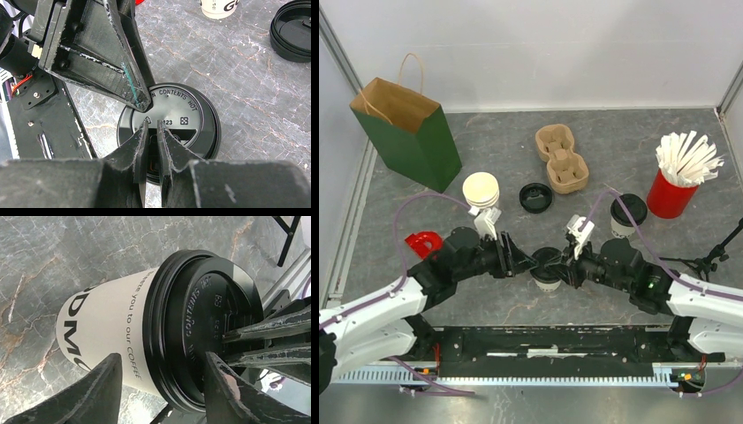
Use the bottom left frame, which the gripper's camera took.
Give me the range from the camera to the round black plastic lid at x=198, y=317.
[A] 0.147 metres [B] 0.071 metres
[A] 0.147 metres
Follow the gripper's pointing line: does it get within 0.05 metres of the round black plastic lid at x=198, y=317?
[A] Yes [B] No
[A] Yes
